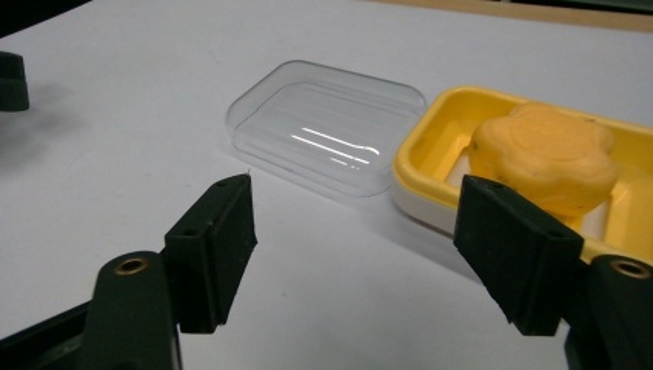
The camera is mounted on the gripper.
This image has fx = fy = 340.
**Question:** Out of the spot at (63, 242) and the spot at (256, 124), which one is the farther away? Reply in plain English.
**Answer:** The spot at (256, 124) is the more distant one.

**Question:** The spot at (39, 25) is further than the spot at (193, 131) by how much? In centimetres, please. Round it. Reply in plain English.
**Answer:** The spot at (39, 25) sits 18 cm further back.

**Question:** How far does the spot at (63, 242) sit from the spot at (39, 25)? In centimetres, please. Round it. Reply in plain English.
**Answer:** Looks like 42 cm.

**Question:** In three-dimensional space, how far apart are the spot at (193, 131) and the spot at (559, 261)? In centimetres, please. Round it. Reply in plain English.
**Answer:** Looks like 25 cm.

**Question:** Estimate the real-world distance between the spot at (536, 281) and the spot at (256, 124). In centimetres, please. Round it. Reply in plain English.
**Answer:** Close to 23 cm.

**Question:** How far into the scene is the spot at (559, 261), counting from the camera? In centimetres, please. Round it. Reply in plain English.
**Answer:** Close to 7 cm.

